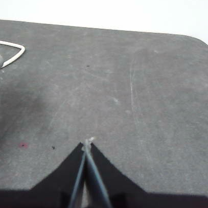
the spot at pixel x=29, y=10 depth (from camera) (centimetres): 67.1
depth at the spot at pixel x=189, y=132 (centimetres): 34.8
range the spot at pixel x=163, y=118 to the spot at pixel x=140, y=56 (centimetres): 25.0
